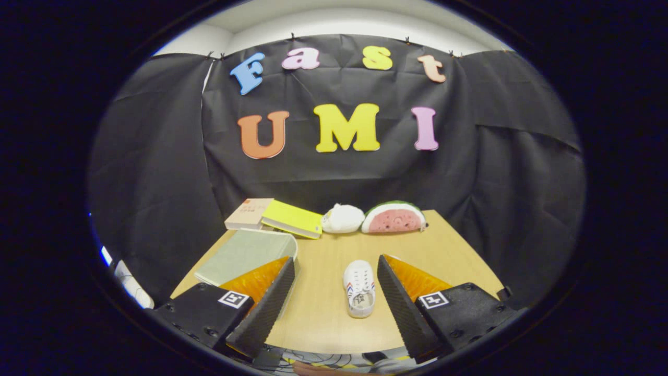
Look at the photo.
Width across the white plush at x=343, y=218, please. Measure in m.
0.179 m
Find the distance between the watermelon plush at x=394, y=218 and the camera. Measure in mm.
669 mm or so.
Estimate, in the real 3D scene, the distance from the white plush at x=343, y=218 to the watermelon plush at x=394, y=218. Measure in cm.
Close to 21.2 cm.
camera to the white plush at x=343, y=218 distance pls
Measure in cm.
I'd estimate 68.6 cm.
